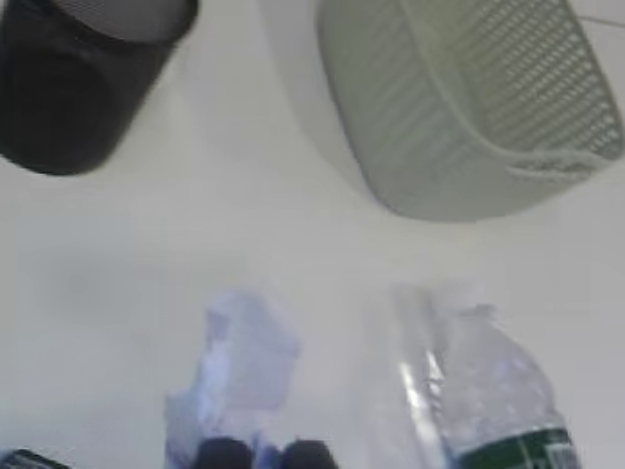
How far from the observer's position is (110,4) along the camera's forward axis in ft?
1.40

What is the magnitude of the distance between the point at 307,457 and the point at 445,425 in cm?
39.0

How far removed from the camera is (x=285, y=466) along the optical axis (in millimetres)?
107

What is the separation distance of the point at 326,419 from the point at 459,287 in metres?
0.11

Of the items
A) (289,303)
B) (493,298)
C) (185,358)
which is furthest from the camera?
(493,298)

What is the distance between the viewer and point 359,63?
54.8 cm

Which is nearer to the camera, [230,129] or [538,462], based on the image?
[538,462]

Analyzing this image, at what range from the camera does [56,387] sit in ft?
1.26

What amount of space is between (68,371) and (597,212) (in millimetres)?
436

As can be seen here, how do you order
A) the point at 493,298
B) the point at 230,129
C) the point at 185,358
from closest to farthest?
the point at 185,358 → the point at 230,129 → the point at 493,298

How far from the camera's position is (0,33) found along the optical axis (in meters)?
0.39

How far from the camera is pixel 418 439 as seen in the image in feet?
1.57

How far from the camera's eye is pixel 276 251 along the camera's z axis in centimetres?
49.2

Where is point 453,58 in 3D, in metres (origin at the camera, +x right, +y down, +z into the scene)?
(0.104, -0.131, 0.672)

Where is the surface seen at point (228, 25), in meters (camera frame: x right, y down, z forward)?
(-0.054, -0.133, 0.567)

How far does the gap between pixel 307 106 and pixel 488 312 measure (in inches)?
6.91

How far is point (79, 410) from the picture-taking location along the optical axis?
0.38 m

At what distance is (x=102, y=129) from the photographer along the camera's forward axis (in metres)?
0.42

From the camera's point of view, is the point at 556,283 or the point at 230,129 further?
the point at 556,283

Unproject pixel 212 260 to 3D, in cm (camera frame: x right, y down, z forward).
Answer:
(-5.3, 1.4, 46.6)

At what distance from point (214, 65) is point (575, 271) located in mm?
286
